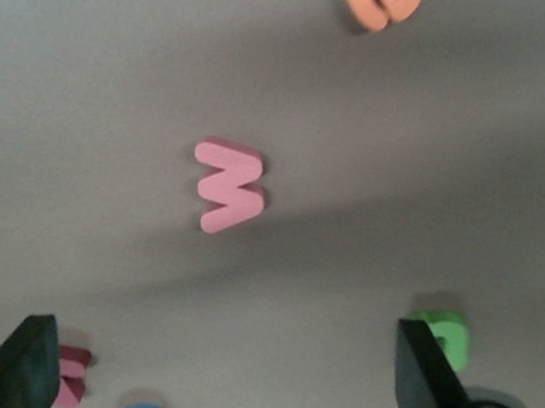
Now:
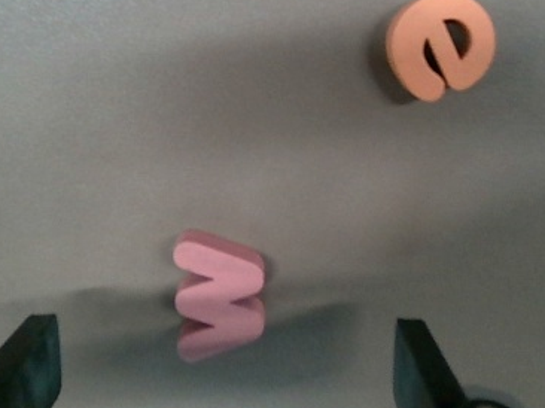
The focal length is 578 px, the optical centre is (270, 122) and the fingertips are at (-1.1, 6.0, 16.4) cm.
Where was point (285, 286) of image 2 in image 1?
[280, 177]
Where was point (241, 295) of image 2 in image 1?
[246, 181]
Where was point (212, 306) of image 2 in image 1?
[225, 191]
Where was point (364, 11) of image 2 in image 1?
out of view
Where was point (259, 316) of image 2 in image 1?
[261, 197]
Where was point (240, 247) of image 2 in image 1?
[244, 147]
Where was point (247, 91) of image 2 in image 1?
[244, 30]
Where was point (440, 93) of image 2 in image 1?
[384, 24]
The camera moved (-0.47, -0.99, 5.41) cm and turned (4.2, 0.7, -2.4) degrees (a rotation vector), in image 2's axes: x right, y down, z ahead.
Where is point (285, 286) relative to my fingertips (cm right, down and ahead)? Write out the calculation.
Same point in image 1: (280, 177)
Lens distortion: small
Without the rotation = (280, 177) rotated by (-4.2, -0.7, 2.4) degrees = (270, 220)
Parallax in y = 220 - 286 = -66 px
Pixels from centre = 220 - 122 = 98 px
Depth = (focal length × move down - pixels from centre × move ahead) / parallax = (578 × (-0.99) - 98 × 5.41) / (-66) = (-572.22 - 530.18) / (-66) = -1102.4 / (-66) = 16.7 cm
Right of the camera = (x - centre x) × depth / focal length = (285 - 270) × 16.7 / 578 = 0.4 cm
Down from the camera = (y - centre y) × depth / focal length = (286 - 122) × 16.7 / 578 = 4.7 cm
From the fingertips = (right, down, depth) - fingertips = (0.4, 4.7, 16.7) - (-1.1, 6.0, 16.4) = (1.5, -1.3, 0.3) cm
Would the fingertips close on that exact spot? maybe
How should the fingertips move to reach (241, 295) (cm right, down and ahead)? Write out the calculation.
Same point in image 1: (246, 181)
Lens distortion: small
Without the rotation = (246, 181) rotated by (-4.2, -0.7, 2.4) degrees = (235, 223)
Parallax in y = 223 - 295 = -72 px
Pixels from centre = 223 - 122 = 101 px
Depth = (focal length × move down - pixels from centre × move ahead) / parallax = (578 × (-0.99) - 101 × 5.41) / (-72) = (-572.22 - 546.41) / (-72) = -1118.63 / (-72) = 15.5 cm
Right of the camera = (x - centre x) × depth / focal length = (241 - 270) × 15.5 / 578 = -0.8 cm
Down from the camera = (y - centre y) × depth / focal length = (295 - 122) × 15.5 / 578 = 4.6 cm
From the fingertips = (right, down, depth) - fingertips = (-0.8, 4.6, 15.5) - (-1.1, 6.0, 16.4) = (0.3, -1.4, -0.9) cm
Would the fingertips close on that exact spot? maybe
